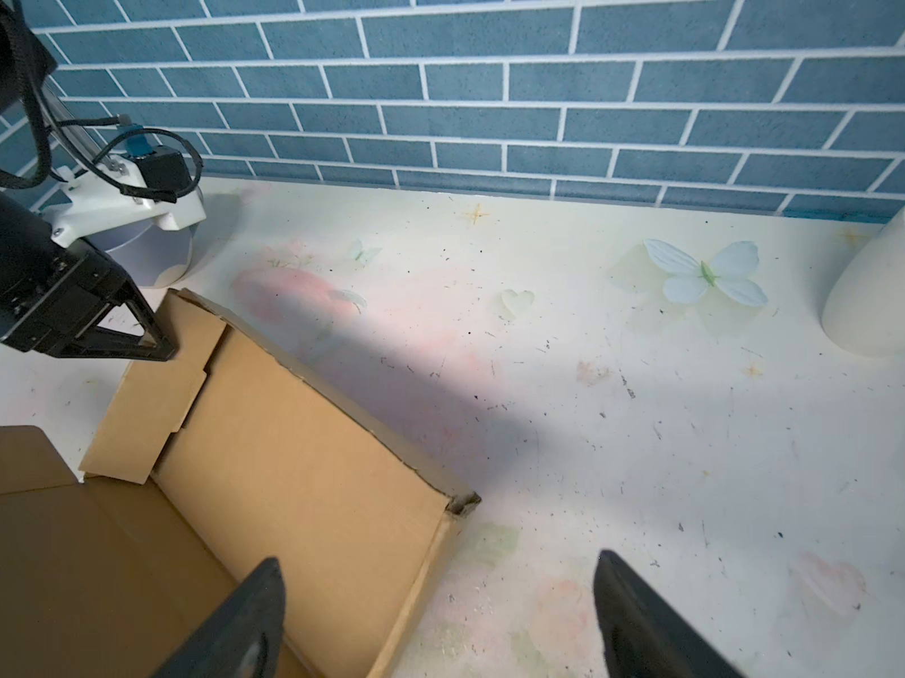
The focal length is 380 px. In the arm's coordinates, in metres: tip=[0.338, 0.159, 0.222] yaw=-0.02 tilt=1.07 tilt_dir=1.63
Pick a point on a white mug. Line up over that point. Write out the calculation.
White mug: pixel (882, 286)
Where the gripper would land: (473, 610)
Gap right in the picture ≈ 0.325 m
Gap up in the picture ≈ 0.194 m
Picture right, in the arm's axes = (cos(yaw), sin(yaw)) = (cos(-0.02), sin(-0.02)) = (1.000, -0.020)
Picture up, in the arm's axes = (-sin(yaw), cos(yaw)) = (0.020, 1.000)
Move = gap right * picture right + gap up * picture up = 0.325 * (1.000, -0.020) + 0.194 * (0.020, 1.000) = (0.329, 0.188) m
Goal = tip + move = (0.338, 0.159) + (0.329, 0.188) = (0.667, 0.347) m
Distance to move = sqrt(0.329^2 + 0.188^2) = 0.379 m
Lined up before moving (within 0.02 m)? 0.379 >= 0.02, so no
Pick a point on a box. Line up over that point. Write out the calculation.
Box: pixel (251, 481)
Where the gripper would land: (473, 610)
Gap right in the picture ≈ -0.167 m
Gap up in the picture ≈ 0.078 m
Picture right, in the arm's axes = (cos(yaw), sin(yaw)) = (cos(-0.02), sin(-0.02)) = (1.000, -0.020)
Picture up, in the arm's axes = (-sin(yaw), cos(yaw)) = (0.020, 1.000)
Move = gap right * picture right + gap up * picture up = -0.167 * (1.000, -0.020) + 0.078 * (0.020, 1.000) = (-0.165, 0.081) m
Goal = tip + move = (0.338, 0.159) + (-0.165, 0.081) = (0.173, 0.240) m
Distance to move = sqrt((-0.165)^2 + 0.081^2) = 0.184 m
Lined up before moving (within 0.02 m)? 0.184 >= 0.02, so no
